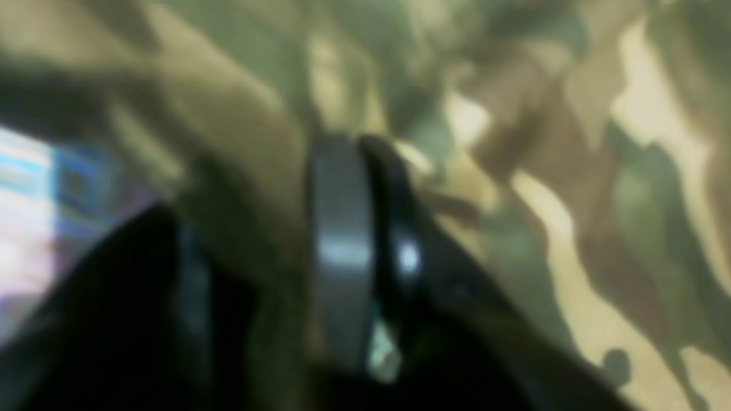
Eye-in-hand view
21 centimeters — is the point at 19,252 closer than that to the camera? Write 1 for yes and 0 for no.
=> 1
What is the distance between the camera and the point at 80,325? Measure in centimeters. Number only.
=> 7.5
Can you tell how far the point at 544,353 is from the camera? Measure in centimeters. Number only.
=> 7.6
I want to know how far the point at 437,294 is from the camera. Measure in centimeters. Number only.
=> 8.5
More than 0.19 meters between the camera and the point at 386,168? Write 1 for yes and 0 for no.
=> 0
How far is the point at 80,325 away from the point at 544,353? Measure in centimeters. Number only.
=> 5.1
